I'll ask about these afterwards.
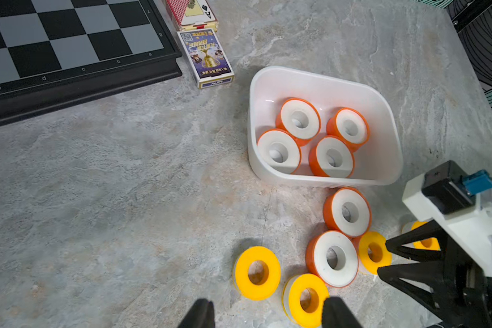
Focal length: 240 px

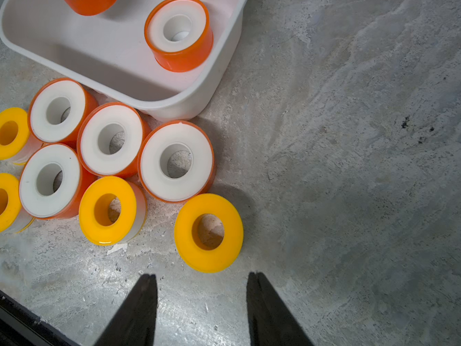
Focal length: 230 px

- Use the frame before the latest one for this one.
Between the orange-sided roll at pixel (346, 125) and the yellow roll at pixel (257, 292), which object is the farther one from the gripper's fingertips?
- The orange-sided roll
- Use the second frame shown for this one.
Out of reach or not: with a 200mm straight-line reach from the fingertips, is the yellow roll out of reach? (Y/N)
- N
